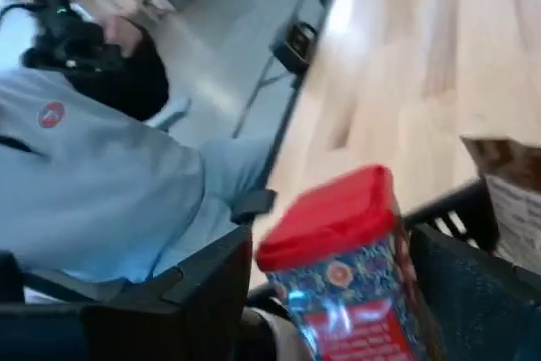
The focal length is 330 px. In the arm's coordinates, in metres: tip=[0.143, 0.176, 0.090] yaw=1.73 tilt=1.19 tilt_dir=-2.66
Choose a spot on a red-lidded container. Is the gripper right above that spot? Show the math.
Red-lidded container: pixel (343, 250)
Spot straight below the gripper: (331, 237)
Gap right in the image ≈ 0.007 m
Gap up in the image ≈ -0.010 m
Image right, in the arm's axes = (cos(yaw), sin(yaw)) = (cos(1.73), sin(1.73)) = (-0.159, 0.987)
Image up, in the arm's axes = (-sin(yaw), cos(yaw)) = (-0.987, -0.159)
Move = gap right × image right + gap up × image up = 0.007 × (-0.159, 0.987) + (-0.010) × (-0.987, -0.159) = (0.009, 0.008) m
New position = tip + move = (0.143, 0.176) + (0.009, 0.008) = (0.152, 0.184) m
Length of the move = √(0.009² + 0.008²) = 0.012 m
Lined up (within 0.02 m)? 0.012 < 0.02, so yes
